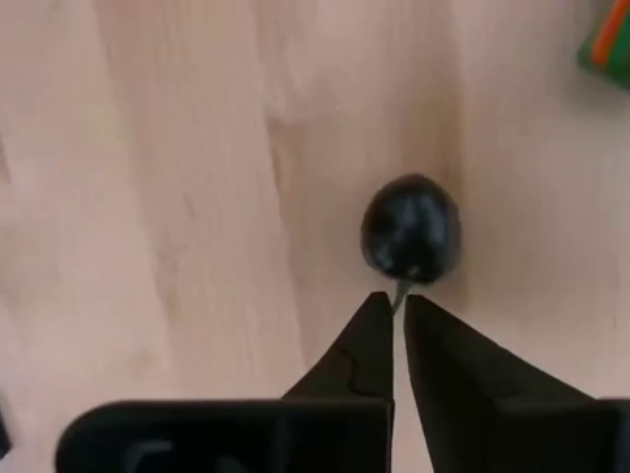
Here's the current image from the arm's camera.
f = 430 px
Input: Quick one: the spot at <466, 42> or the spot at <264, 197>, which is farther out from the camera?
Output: spot at <264, 197>
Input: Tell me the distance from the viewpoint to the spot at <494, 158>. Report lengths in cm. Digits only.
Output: 10.4
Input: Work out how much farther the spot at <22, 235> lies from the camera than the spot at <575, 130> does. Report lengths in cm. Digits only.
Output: 5.8
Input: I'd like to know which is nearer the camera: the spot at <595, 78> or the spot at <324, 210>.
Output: spot at <595, 78>
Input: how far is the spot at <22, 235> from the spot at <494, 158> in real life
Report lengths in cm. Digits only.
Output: 15.7
